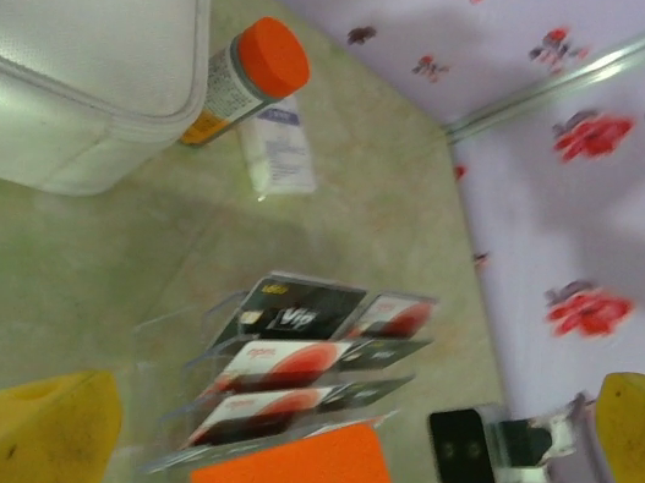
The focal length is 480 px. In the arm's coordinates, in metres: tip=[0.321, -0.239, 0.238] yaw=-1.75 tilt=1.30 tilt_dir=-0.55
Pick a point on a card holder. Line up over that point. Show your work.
Card holder: pixel (280, 366)
Going straight down, the gripper lands: left of the image
Offset right in the image ≈ 0.117 m
Offset up in the image ≈ 0.056 m
Image right, in the arm's axes = (cos(yaw), sin(yaw)) = (cos(-1.75), sin(-1.75)) = (-0.178, -0.984)
Image up, in the arm's axes = (-sin(yaw), cos(yaw)) = (0.984, -0.178)
Move = offset right · image right + offset up · image up = 0.117 · (-0.178, -0.984) + 0.056 · (0.984, -0.178) = (0.034, -0.125) m
Goal = tip + move = (0.321, -0.239) + (0.034, -0.125) = (0.355, -0.364) m
Distance to move = √(0.034² + (-0.125)²) = 0.130 m
Already lined up (within 0.02 m)? 0.130 ≥ 0.02, so no
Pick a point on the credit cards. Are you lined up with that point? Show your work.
Credit cards: pixel (305, 353)
Going straight down, the gripper lands: left of the image
Offset right in the image ≈ 0.127 m
Offset up in the image ≈ 0.065 m
Image right, in the arm's axes = (cos(yaw), sin(yaw)) = (cos(-1.75), sin(-1.75)) = (-0.178, -0.984)
Image up, in the arm's axes = (-sin(yaw), cos(yaw)) = (0.984, -0.178)
Move = offset right · image right + offset up · image up = 0.127 · (-0.178, -0.984) + 0.065 · (0.984, -0.178) = (0.041, -0.137) m
Goal = tip + move = (0.321, -0.239) + (0.041, -0.137) = (0.362, -0.376) m
Distance to move = √(0.041² + (-0.137)²) = 0.143 m
Lined up (within 0.02 m)? 0.143 ≥ 0.02, so no
